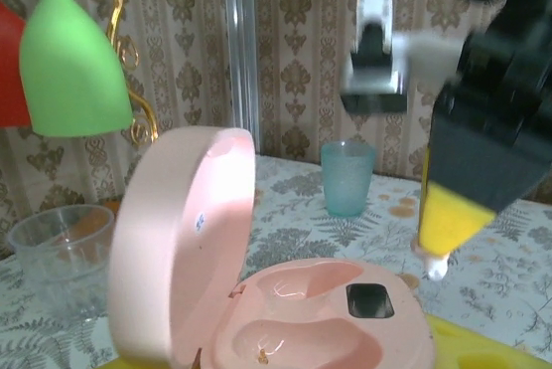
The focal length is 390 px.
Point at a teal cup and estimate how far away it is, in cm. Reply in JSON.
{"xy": [347, 160], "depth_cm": 52.1}
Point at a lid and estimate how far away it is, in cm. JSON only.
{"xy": [180, 170], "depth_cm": 5.0}
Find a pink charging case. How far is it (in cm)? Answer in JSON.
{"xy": [317, 344], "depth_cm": 6.1}
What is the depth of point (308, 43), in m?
0.756
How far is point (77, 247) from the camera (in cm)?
33.0
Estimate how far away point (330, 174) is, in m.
0.544
